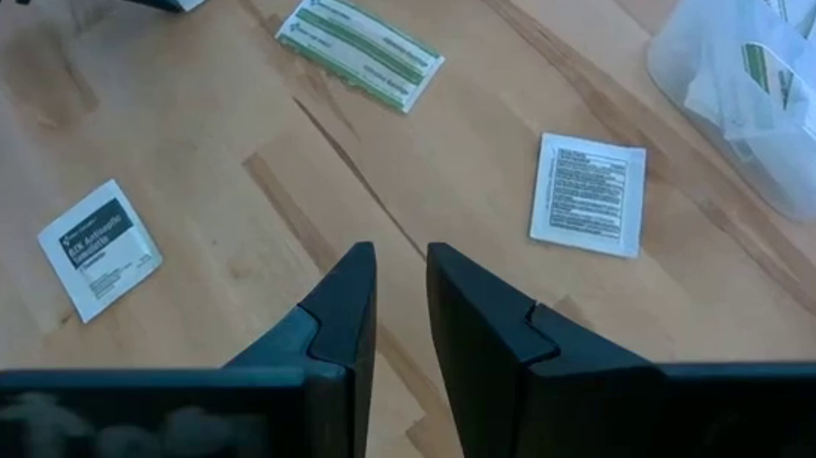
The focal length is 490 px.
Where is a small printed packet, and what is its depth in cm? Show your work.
Pixel: (99, 246)
Endpoints: (60, 277), (142, 221)
Apparent span = sqrt((142 - 60)^2 + (277 - 221)^2) = 99 px
Physical span: about 5.0 cm
Distance = focal length * physical span / apparent span = 490 * 5.0 / 99 = 24.7 cm
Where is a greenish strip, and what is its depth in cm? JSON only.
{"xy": [408, 74], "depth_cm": 26.6}
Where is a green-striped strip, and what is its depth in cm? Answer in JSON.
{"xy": [309, 53], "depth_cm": 27.3}
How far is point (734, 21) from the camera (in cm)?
19.0
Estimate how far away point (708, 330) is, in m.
0.223
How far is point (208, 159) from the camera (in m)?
0.261
